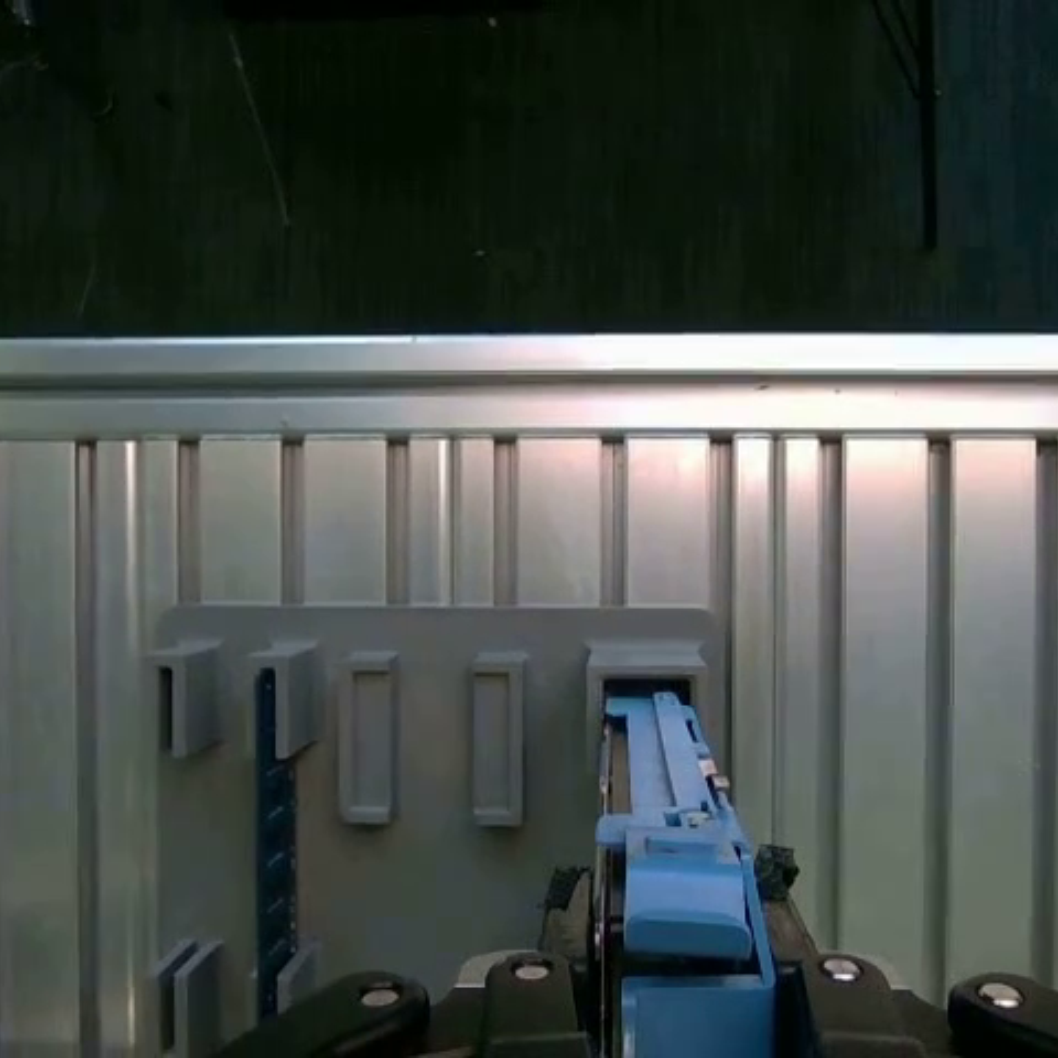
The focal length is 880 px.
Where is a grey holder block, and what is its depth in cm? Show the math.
Location: (497, 673)
Edges: (499, 653), (499, 825)
Apparent size = 825 - 653 = 172 px
True size: about 6.0 cm
Depth = focal length * true size / apparent size = 880 * 6.0 / 172 = 30.7 cm
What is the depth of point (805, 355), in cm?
31.7
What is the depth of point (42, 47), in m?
1.09
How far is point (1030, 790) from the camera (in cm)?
31.8
